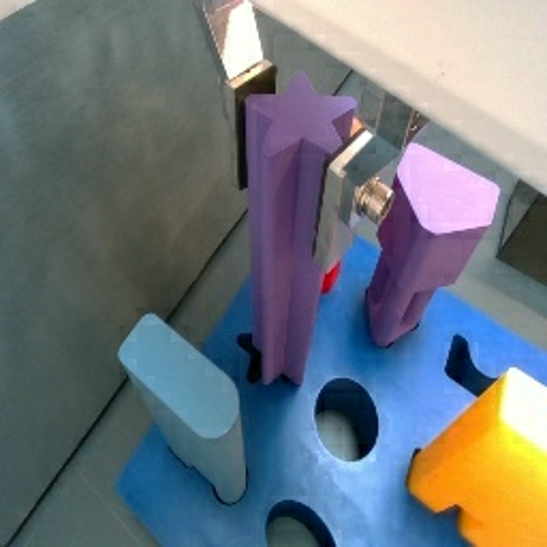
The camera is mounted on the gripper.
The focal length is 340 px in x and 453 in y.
Prompt: Using depth, how far is the surface at column 127, row 146 from the surface at column 456, row 422 in inches?
Response: 11.2 inches

Prompt: Judging from the image, how far is the surface at column 223, row 193 from the surface at column 242, row 118 in inches?
Response: 8.7 inches

Prompt: What distance separates the surface at column 150, row 107 from the camera in inches?
Response: 11.9 inches

Prompt: Depth estimate for the surface at column 95, row 18, please. Measure in inches.
Response: 10.8 inches

Prompt: Tell me the distance from the viewpoint to the surface at column 456, row 422. Measure in inches.
Response: 6.7 inches

Prompt: Estimate the distance from the camera to the surface at column 82, row 417. Measure in inches.
Response: 10.1 inches

Prompt: distance from camera to the surface at column 223, row 193 in inches?
Response: 13.8 inches

